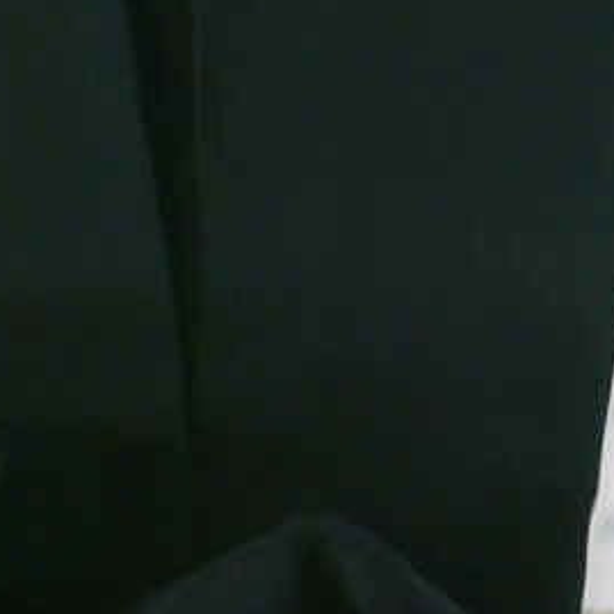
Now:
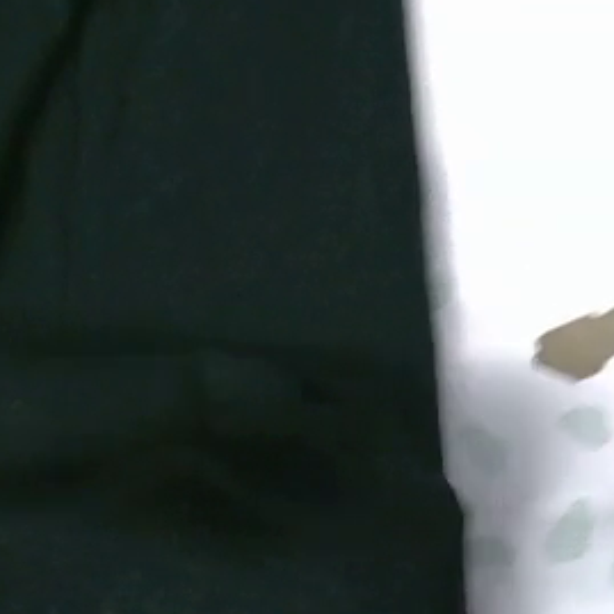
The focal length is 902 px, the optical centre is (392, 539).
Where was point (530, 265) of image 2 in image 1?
out of view
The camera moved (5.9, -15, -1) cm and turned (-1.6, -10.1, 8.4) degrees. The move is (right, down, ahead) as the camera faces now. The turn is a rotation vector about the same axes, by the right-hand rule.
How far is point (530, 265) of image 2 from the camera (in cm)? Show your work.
Same point in image 1: out of view, so can't triangulate
Depth ~ 16.1 cm
